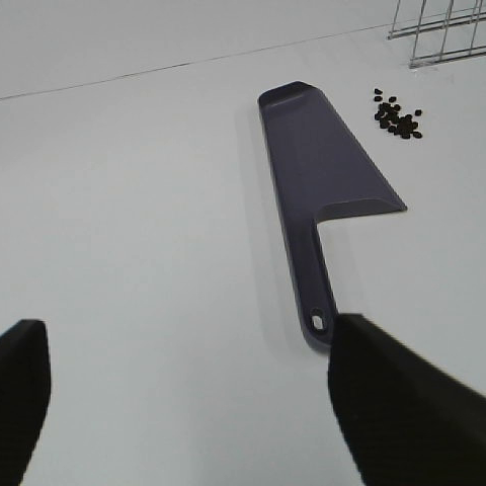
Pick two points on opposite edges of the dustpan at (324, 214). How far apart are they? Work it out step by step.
Actual span ≈ 11.2 cm
Edge pixels: (280, 223), (401, 200)
Span in pixels = √((401 - 280)² + (223 - 200)²) = 123 px
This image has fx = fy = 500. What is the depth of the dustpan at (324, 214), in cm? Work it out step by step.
Distance = focal length × actual span / span in pixels = 500 × 11.2 / 123 = 45.5 cm
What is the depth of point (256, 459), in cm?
33.2
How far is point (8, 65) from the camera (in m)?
0.731
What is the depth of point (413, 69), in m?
0.592
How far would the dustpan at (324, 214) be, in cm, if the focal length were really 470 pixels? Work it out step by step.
Distance = focal length × actual span / span in pixels = 470 × 11.2 / 123 = 42.8 cm
